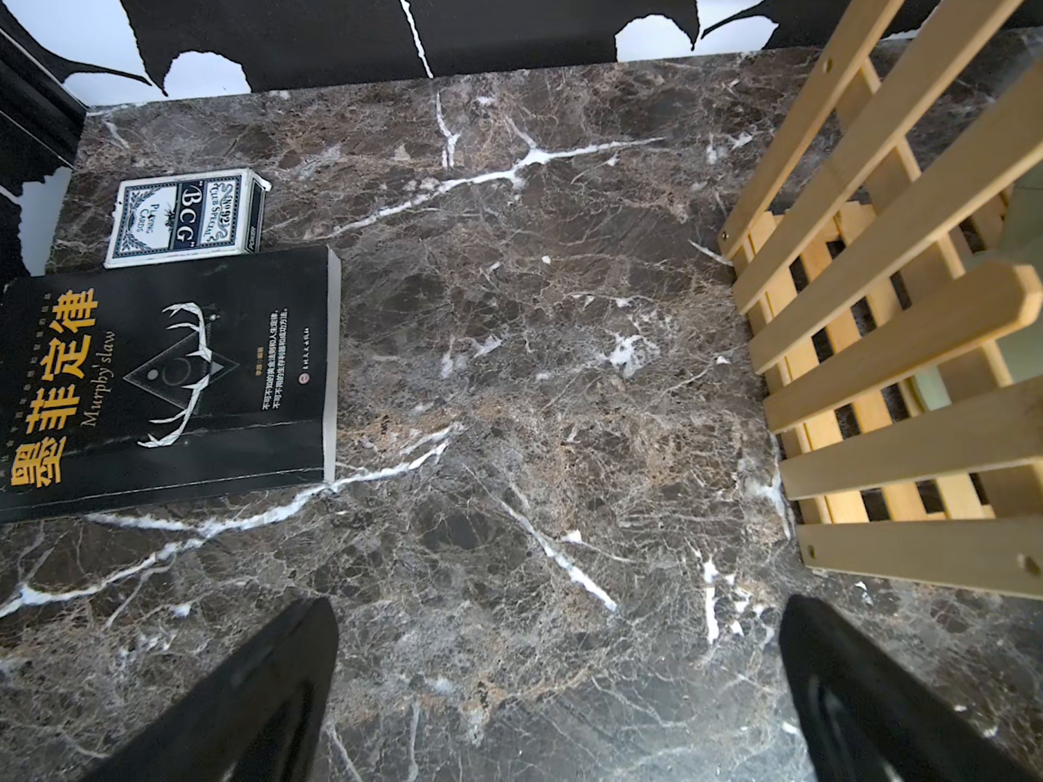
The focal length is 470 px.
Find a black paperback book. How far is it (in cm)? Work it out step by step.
Position in the image: (158, 391)
Endpoints: (131, 268), (156, 502)
Apparent size = √((156 − 131)² + (502 − 268)²) = 235 px
Physical size ≈ 14.8 cm
Depth = focal length × physical size / apparent size = 470 × 14.8 / 235 = 29.6 cm
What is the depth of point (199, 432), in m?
0.273
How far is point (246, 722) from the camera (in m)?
0.068
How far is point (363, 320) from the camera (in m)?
0.316
